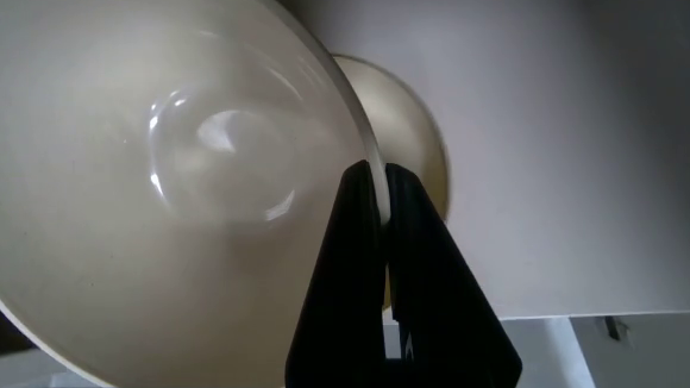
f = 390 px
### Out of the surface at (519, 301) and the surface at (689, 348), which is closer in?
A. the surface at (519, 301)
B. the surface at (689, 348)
A. the surface at (519, 301)

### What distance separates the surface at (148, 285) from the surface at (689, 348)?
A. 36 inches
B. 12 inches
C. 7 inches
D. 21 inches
B. 12 inches

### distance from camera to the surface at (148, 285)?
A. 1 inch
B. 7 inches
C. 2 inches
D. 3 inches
B. 7 inches

